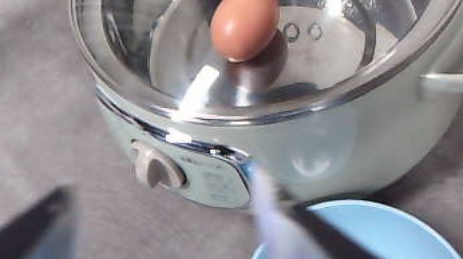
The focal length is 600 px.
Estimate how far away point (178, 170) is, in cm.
34.3
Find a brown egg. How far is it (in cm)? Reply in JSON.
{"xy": [245, 19], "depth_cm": 40.1}
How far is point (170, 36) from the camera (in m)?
0.45
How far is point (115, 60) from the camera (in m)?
0.35
